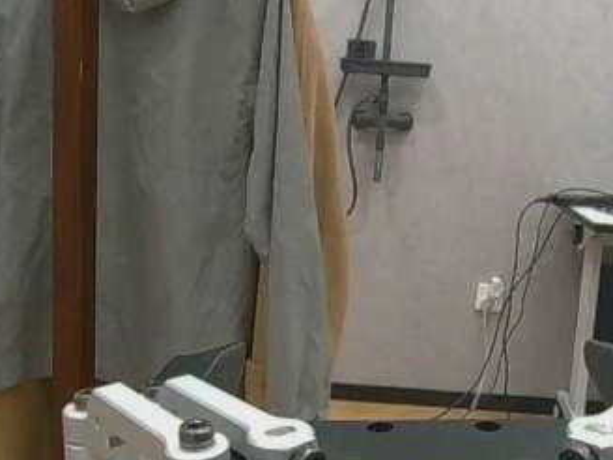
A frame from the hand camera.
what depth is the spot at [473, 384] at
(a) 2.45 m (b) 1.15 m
(a) 2.45 m
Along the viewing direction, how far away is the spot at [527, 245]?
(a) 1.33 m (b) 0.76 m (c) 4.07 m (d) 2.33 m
(d) 2.33 m
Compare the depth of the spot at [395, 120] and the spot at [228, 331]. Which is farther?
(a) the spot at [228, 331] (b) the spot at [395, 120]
(b) the spot at [395, 120]
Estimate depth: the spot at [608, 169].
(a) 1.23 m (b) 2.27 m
(b) 2.27 m
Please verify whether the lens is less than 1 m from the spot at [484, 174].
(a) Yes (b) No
(b) No
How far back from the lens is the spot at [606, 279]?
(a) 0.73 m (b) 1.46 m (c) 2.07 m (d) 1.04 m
(c) 2.07 m
